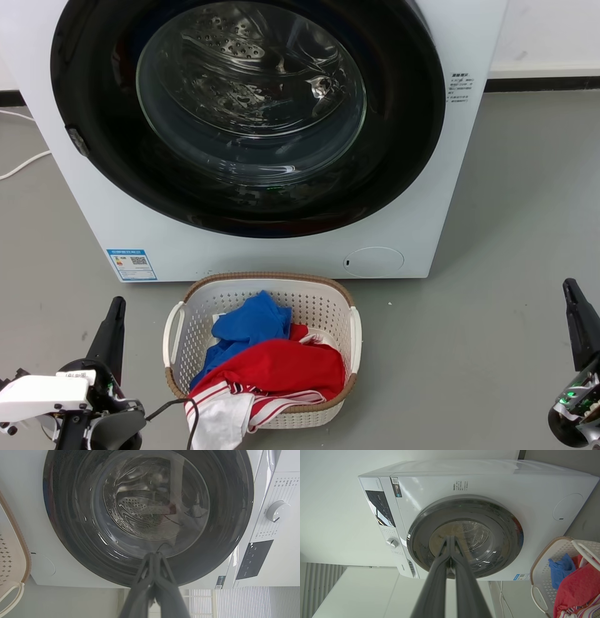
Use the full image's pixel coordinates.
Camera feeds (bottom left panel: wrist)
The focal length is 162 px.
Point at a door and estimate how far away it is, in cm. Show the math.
Pixel: (231, 515)
Edges: (46, 509), (252, 509)
Size in the image = 252 - 46 = 206 px
Actual size ≈ 48.9 cm
Distance = focal length * actual size / size in the image = 162 * 48.9 / 206 = 38.5 cm
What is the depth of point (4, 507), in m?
0.365
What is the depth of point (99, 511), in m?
0.453
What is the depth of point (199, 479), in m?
0.391
